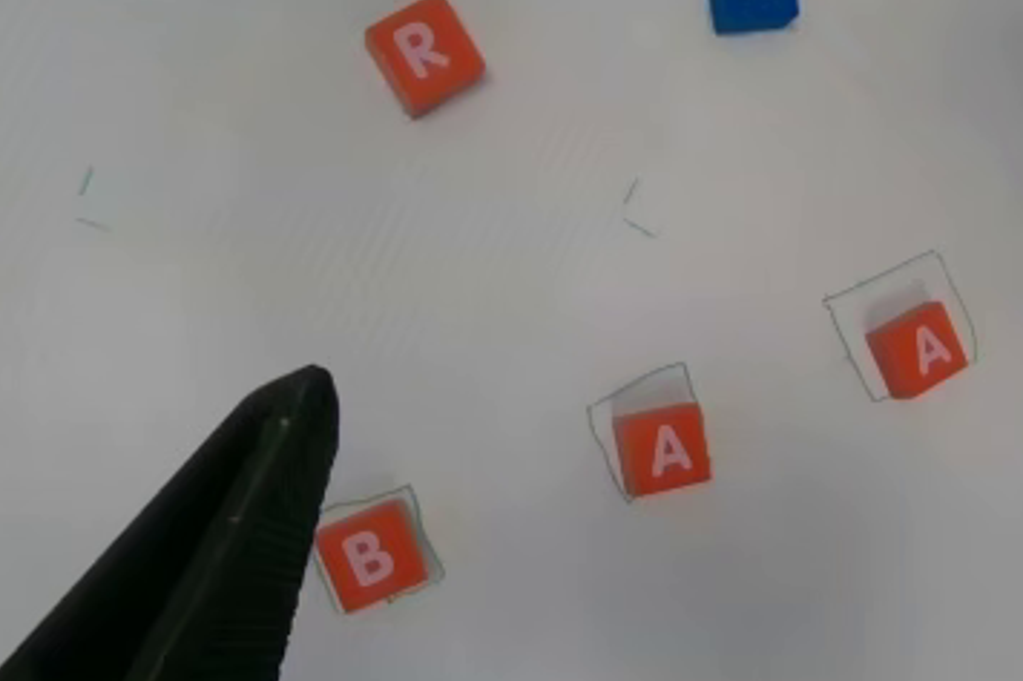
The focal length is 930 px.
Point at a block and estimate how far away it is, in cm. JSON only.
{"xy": [423, 47], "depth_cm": 31.1}
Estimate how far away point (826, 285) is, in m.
0.372
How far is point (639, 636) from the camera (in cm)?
35.3
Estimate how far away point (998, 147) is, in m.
0.393
